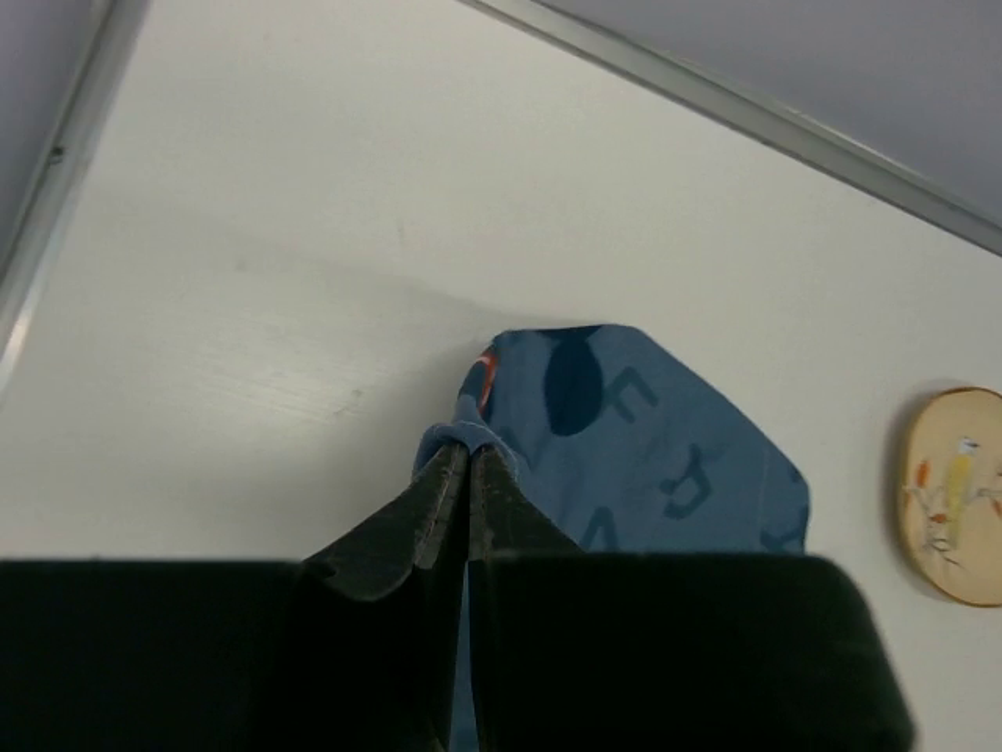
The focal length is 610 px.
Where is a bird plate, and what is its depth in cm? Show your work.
Position in the image: (951, 489)
Endpoints: (950, 392), (950, 594)
Span in pixels = 594 - 392 = 202 px
True span ≈ 18.1 cm
Distance = focal length · true span / span in pixels = 610 · 18.1 / 202 = 54.7 cm
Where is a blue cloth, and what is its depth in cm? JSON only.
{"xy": [628, 450], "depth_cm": 44.8}
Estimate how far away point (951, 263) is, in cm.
59.5
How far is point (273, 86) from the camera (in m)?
0.405
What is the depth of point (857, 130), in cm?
54.7
